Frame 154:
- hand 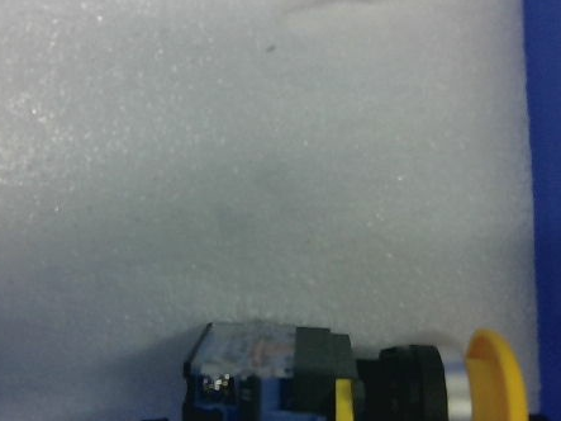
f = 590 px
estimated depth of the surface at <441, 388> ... 136mm
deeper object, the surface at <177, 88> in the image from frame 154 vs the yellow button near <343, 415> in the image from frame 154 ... the surface at <177, 88> in the image from frame 154
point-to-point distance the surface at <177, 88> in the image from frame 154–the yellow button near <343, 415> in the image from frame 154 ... 94mm
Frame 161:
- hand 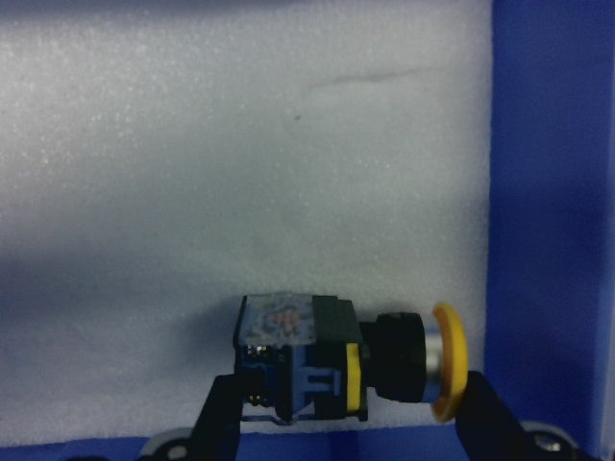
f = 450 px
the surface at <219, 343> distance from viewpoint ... 171mm
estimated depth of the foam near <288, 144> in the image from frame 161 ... 158mm
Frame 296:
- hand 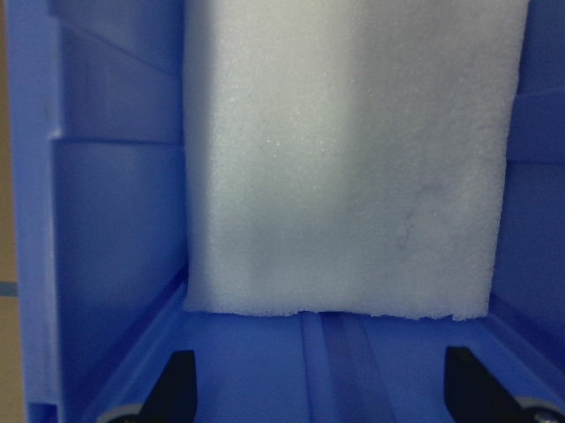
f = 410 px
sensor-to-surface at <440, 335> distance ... 213mm
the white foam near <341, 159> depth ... 211mm
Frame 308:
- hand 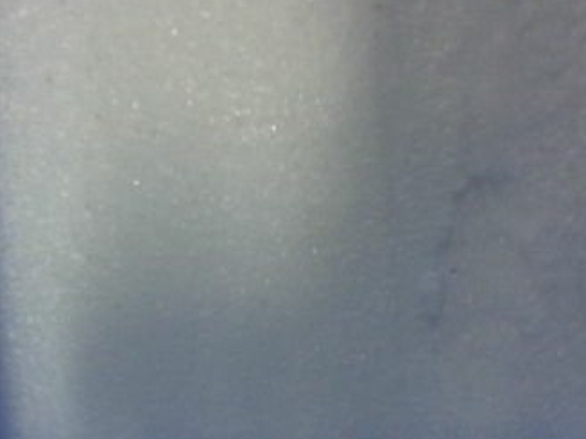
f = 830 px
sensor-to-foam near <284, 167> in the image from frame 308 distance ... 192mm
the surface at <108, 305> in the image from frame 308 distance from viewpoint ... 192mm
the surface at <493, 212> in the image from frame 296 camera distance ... 215mm
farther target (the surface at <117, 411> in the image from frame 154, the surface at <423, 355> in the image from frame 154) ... the surface at <117, 411> in the image from frame 154
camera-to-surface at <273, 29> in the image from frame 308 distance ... 189mm
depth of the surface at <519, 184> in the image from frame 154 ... 161mm
